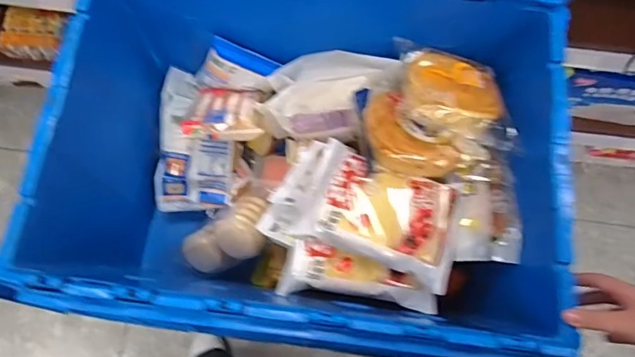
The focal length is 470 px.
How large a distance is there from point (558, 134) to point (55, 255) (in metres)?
0.604

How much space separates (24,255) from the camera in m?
0.491

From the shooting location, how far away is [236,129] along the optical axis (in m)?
0.675

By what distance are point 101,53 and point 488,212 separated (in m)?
0.539

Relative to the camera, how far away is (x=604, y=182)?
1.490 metres

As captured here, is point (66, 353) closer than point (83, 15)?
No

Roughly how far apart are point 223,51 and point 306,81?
13.3 cm

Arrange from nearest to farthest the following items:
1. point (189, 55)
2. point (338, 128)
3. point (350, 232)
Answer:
1. point (350, 232)
2. point (338, 128)
3. point (189, 55)

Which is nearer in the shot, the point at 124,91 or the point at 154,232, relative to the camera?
the point at 124,91

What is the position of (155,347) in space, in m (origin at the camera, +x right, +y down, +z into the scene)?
(-0.436, 0.453, 1.253)

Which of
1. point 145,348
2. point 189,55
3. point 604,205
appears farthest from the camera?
point 604,205

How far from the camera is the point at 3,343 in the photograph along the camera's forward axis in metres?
1.284

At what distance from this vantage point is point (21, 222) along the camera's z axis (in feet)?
1.603

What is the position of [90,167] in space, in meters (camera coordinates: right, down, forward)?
(-0.313, -0.016, 0.627)

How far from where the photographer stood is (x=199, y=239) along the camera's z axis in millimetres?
714

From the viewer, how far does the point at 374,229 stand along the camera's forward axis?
1.757 feet

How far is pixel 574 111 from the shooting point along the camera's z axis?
4.034 feet

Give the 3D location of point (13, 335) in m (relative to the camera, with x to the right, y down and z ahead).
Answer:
(-0.862, 0.445, 1.300)

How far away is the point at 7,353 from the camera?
1267mm

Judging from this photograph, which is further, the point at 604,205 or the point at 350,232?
the point at 604,205

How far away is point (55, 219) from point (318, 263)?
0.320m

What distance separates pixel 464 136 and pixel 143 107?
50.0 centimetres

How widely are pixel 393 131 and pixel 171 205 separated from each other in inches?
16.29
